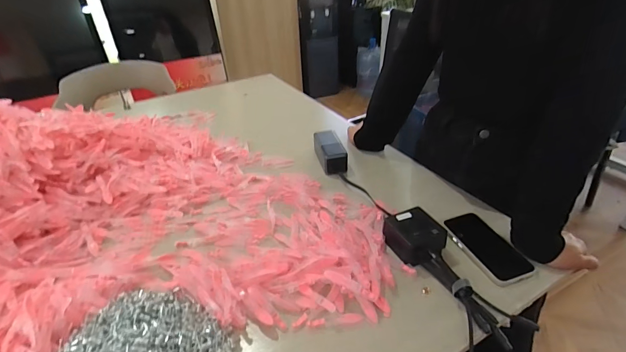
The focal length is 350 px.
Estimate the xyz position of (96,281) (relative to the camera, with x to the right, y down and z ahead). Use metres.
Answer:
(-0.308, 0.150, 0.494)

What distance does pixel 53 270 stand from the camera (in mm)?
545

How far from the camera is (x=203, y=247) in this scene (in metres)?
0.610

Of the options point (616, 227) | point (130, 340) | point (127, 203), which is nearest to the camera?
point (130, 340)

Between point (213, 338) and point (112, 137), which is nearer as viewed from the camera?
point (213, 338)

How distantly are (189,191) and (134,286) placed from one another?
0.230m

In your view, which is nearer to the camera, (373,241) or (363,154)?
(373,241)

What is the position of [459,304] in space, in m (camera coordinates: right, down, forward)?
(0.204, 0.180, 0.484)

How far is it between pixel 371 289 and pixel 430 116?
0.405 meters

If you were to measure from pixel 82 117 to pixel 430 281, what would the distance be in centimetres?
76.5

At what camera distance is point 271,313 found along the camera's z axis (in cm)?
47.8

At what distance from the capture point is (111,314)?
1.552 ft

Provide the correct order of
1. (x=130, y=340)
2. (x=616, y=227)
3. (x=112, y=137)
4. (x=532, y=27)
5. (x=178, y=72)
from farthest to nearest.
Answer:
(x=178, y=72) → (x=616, y=227) → (x=112, y=137) → (x=532, y=27) → (x=130, y=340)

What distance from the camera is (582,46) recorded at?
465 millimetres

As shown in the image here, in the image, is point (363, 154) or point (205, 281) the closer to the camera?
point (205, 281)

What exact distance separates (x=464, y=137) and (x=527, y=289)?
0.900 feet

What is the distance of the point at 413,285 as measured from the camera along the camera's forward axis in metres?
0.520

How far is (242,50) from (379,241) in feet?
8.087

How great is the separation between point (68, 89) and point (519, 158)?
170.1 centimetres

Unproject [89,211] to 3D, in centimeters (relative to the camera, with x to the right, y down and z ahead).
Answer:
(-42.4, 6.7, 65.7)

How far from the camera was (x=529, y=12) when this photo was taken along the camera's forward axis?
0.527 meters

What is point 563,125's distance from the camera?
493 millimetres

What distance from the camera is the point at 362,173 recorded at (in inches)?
30.73
